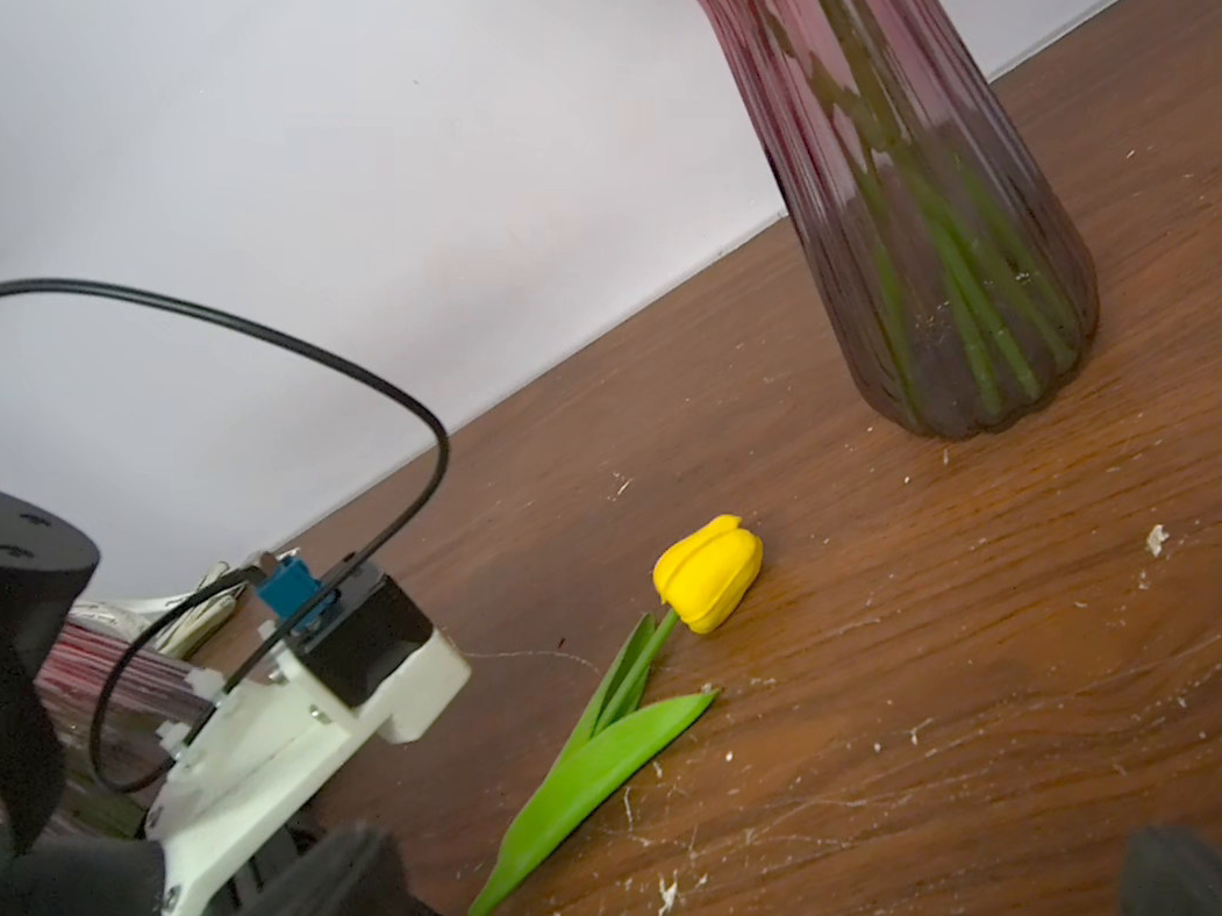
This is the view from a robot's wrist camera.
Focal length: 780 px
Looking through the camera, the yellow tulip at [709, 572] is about 32.0 cm away.
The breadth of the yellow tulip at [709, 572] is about 4.4 cm.
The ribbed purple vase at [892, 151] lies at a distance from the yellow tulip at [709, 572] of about 16.5 cm.
